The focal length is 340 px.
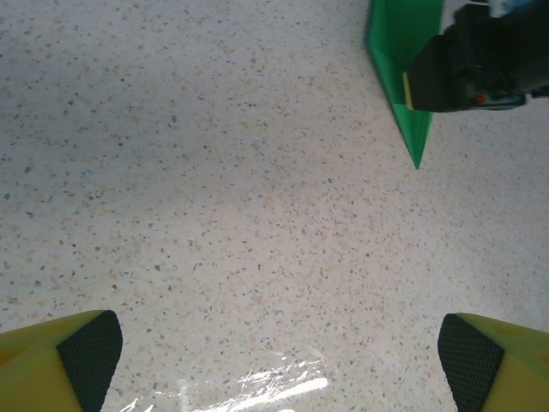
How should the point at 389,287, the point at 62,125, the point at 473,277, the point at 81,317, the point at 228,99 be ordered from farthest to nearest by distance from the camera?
the point at 473,277 > the point at 389,287 > the point at 228,99 > the point at 62,125 > the point at 81,317

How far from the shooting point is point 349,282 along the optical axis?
28.5 centimetres

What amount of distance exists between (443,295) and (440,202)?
0.094m

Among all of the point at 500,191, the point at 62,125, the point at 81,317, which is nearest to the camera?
the point at 81,317

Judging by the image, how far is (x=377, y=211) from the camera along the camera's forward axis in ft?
1.009

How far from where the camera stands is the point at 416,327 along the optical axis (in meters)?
0.311

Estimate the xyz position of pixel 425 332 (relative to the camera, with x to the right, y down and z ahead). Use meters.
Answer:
(0.143, 0.121, 0.315)

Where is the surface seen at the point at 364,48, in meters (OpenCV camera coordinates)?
(0.089, -0.155, 0.327)

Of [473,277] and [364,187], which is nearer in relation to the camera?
[364,187]

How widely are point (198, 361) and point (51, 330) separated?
0.168 metres

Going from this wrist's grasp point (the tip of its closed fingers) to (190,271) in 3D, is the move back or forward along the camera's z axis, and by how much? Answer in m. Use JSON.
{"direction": "forward", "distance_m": 0.138}

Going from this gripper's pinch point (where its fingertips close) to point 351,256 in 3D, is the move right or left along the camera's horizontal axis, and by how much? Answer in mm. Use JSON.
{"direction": "right", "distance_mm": 65}

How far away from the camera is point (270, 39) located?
28.2 cm

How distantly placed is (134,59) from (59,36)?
45 mm

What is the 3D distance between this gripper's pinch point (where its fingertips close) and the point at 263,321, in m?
0.165

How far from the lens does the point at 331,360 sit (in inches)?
10.58

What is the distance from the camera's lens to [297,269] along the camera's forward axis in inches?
10.46

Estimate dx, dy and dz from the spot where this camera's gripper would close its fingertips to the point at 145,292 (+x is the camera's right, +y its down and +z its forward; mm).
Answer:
(-86, 22, 124)

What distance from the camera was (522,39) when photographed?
0.212 m

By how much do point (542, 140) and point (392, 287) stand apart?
1.088ft

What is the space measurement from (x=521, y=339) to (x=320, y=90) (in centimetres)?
26.2

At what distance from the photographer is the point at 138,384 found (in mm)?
209

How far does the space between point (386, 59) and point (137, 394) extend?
0.344 m

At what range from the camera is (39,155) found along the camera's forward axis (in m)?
0.201

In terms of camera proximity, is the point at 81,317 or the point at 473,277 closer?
the point at 81,317

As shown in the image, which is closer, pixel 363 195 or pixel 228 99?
pixel 228 99

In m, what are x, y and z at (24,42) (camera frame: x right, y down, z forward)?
(-0.155, -0.101, 0.206)
